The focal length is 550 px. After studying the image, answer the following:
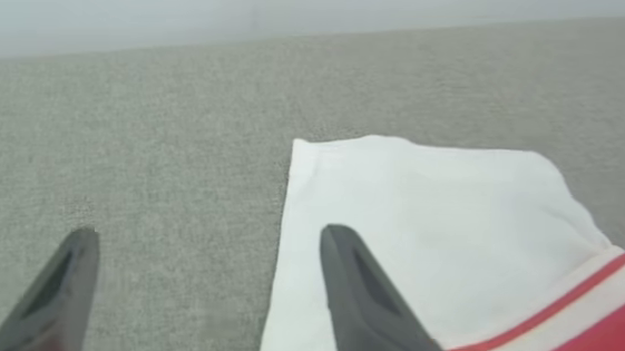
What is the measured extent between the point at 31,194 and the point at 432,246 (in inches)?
6.58

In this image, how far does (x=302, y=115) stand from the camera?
280 mm

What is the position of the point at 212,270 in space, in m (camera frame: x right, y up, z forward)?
(-0.038, -0.036, 0.199)

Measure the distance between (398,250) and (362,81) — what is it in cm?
12.1

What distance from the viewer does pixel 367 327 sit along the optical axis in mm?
83

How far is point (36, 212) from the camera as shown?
0.678 feet

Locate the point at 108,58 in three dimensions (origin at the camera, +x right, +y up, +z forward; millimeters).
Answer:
(-120, 70, 310)

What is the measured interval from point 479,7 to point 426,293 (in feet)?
1.368

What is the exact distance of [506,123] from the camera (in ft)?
0.968

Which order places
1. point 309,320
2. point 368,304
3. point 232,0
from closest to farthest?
point 368,304, point 309,320, point 232,0

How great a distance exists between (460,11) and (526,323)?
1.343 feet

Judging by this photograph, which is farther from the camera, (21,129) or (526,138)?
(526,138)

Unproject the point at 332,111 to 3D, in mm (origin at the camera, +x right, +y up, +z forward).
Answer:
(9, 31, 284)

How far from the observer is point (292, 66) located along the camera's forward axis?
319mm

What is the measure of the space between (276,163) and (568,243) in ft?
0.398

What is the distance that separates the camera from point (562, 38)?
38.0 centimetres

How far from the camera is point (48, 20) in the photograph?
1.423ft

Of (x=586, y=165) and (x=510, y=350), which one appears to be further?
(x=586, y=165)

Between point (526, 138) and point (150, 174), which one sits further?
point (526, 138)

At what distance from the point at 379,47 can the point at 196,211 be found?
18.0cm

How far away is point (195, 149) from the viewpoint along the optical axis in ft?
0.813

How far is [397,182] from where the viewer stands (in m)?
0.244

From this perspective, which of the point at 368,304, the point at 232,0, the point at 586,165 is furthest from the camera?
the point at 232,0
